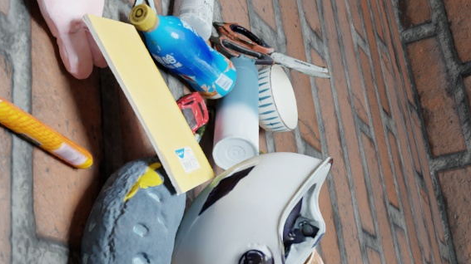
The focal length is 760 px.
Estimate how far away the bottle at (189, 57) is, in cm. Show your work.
Opposite edges: (131, 9), (229, 92)
True span across the line of sight ≈ 17.3 cm
Apparent span = √((229 − 131)² + (92 − 9)²) = 128 px
Depth = focal length × true span ÷ apparent span = 760 × 17.3 ÷ 128 = 102.7 cm
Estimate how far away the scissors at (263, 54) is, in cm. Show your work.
Opposite edges: (214, 22), (327, 77)
True span across the line of sight ≈ 20.8 cm
Apparent span = √((327 − 214)² + (77 − 22)²) = 126 px
Depth = focal length × true span ÷ apparent span = 760 × 20.8 ÷ 126 = 125.5 cm
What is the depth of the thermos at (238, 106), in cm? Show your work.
Opposite edges: (235, 57), (235, 164)
True span across the line of sight ≈ 15.8 cm
Apparent span = 164 − 57 = 107 px
Depth = focal length × true span ÷ apparent span = 760 × 15.8 ÷ 107 = 112.2 cm
